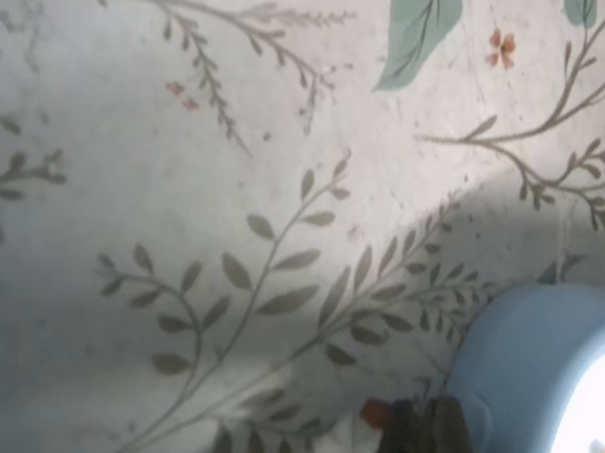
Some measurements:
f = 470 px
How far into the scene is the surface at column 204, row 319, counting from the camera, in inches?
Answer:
4.1 in
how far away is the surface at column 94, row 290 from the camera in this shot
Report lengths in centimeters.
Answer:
9.8 cm
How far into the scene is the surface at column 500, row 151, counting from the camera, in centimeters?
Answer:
11.6 cm
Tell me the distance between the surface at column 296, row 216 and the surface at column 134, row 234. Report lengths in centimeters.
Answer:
3.0 cm
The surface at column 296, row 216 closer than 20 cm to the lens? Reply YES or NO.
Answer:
YES
